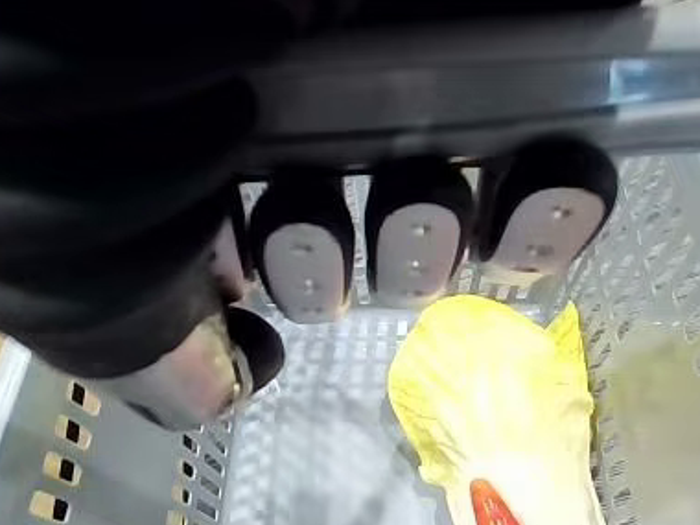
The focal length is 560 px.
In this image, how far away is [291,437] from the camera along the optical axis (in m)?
0.331

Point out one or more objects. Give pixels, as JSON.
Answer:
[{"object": "pale yellow cabbage", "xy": [503, 413]}]

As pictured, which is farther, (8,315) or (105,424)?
(105,424)

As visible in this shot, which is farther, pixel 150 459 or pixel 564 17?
pixel 150 459

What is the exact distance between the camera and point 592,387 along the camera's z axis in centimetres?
27.8

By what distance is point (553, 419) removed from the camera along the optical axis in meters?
0.270

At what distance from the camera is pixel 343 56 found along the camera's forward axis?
0.065m

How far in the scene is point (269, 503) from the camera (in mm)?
312

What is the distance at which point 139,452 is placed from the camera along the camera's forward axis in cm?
23.3

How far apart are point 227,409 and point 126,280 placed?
47 mm

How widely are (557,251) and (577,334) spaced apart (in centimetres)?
21.9

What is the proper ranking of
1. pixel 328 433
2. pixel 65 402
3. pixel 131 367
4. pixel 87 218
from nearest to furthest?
pixel 87 218 → pixel 131 367 → pixel 65 402 → pixel 328 433

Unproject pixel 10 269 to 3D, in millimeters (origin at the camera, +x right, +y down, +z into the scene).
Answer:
(-34, 1, 53)

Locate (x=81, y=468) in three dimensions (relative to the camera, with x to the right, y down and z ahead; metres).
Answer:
(-0.099, 0.076, 0.191)

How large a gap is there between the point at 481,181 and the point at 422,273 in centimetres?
1.7

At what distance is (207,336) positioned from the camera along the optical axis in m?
0.079

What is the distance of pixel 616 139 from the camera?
0.249ft

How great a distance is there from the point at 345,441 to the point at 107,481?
153mm
